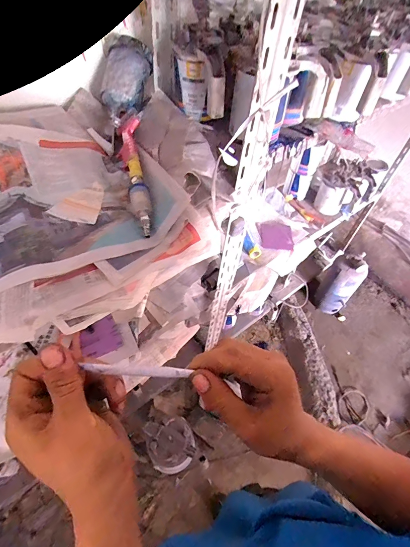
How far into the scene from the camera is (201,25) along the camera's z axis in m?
0.57

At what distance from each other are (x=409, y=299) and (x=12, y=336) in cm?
191.4

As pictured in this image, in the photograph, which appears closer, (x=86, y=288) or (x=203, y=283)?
(x=86, y=288)

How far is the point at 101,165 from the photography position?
2.005 feet

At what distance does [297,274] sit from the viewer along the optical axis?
173.8 cm

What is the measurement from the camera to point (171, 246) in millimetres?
509

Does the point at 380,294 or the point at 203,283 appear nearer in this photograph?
the point at 203,283

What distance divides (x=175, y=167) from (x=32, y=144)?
265 millimetres

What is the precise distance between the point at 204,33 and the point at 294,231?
819 millimetres

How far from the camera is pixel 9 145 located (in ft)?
1.71

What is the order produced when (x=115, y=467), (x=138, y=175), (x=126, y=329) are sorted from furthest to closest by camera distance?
(x=126, y=329) → (x=138, y=175) → (x=115, y=467)

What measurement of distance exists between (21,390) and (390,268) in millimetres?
1907

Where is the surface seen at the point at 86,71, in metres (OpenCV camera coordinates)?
(-0.273, -0.467, 0.712)

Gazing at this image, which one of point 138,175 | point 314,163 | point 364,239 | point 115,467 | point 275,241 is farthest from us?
point 364,239

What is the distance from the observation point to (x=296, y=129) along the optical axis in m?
0.71

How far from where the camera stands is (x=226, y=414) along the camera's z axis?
24.8 centimetres

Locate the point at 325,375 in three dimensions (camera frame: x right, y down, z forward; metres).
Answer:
(0.574, 0.486, 1.466)

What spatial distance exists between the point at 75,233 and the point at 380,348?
1.70 m

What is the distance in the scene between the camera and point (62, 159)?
558mm

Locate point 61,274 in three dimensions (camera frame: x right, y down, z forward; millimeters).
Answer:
(-210, 2, 451)

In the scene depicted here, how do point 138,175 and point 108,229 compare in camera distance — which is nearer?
point 108,229

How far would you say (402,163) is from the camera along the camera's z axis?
54.46 inches

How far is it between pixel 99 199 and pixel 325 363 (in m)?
1.39
